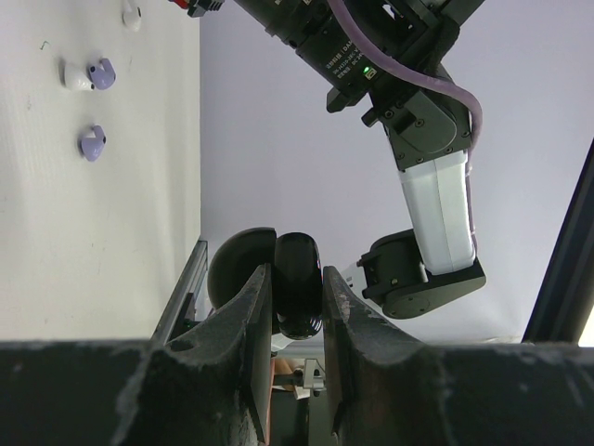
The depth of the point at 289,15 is 213 mm.
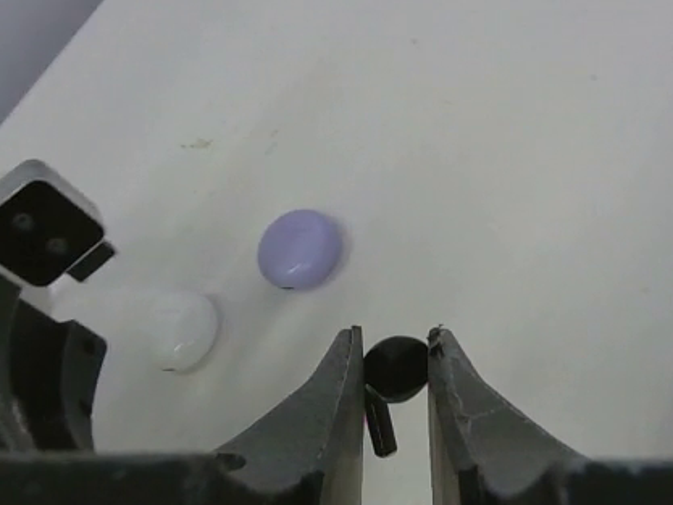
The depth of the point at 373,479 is 293 mm.
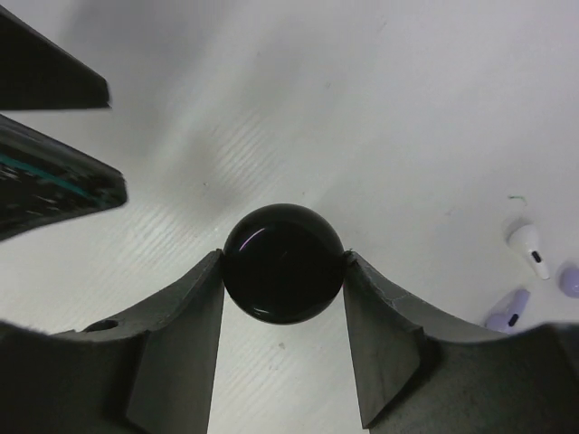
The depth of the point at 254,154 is 203 mm.
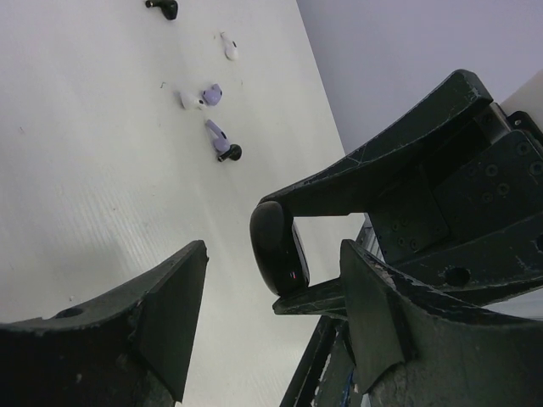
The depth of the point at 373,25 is 691 mm.
